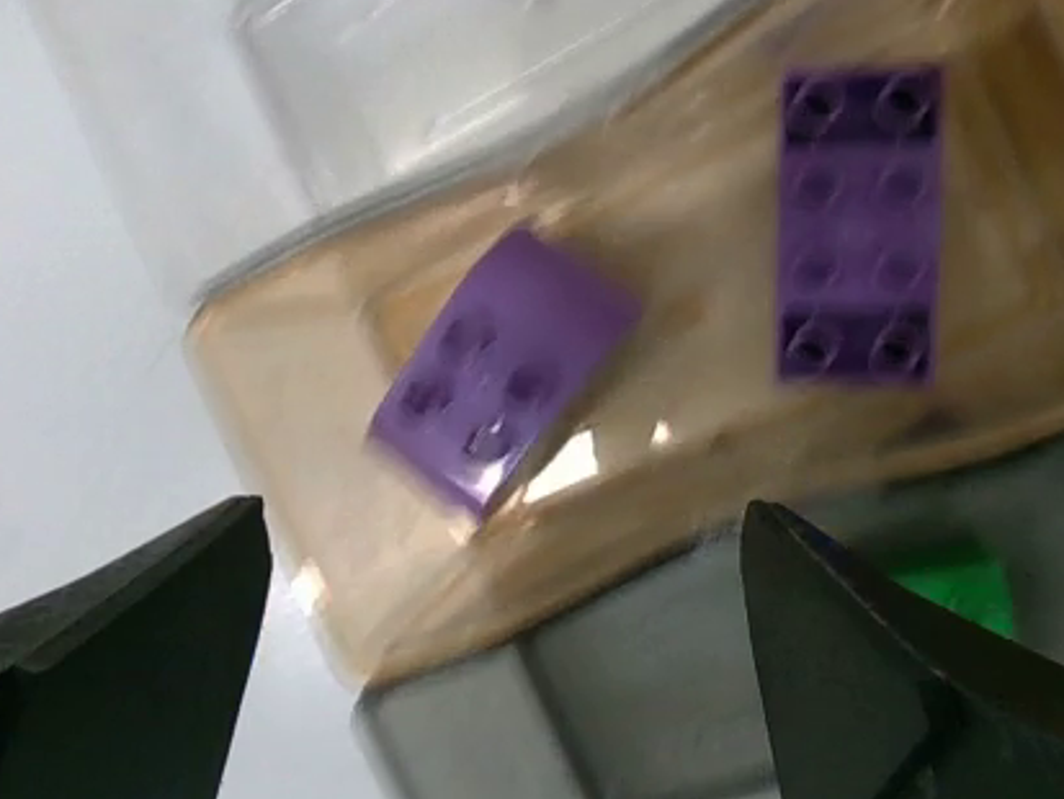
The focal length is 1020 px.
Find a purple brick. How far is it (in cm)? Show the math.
Location: (526, 331)
Opposite edges: (423, 476), (579, 262)
Apparent size = sqrt((579 - 423)^2 + (476 - 262)^2) = 265 px
Actual size: about 5.5 cm
Depth = focal length * actual size / apparent size = 1020 * 5.5 / 265 = 21.2 cm
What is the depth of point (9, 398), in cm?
29.4
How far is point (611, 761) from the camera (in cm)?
25.7
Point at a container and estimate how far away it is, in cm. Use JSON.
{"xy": [372, 29], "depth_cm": 24.6}
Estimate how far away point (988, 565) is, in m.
0.205
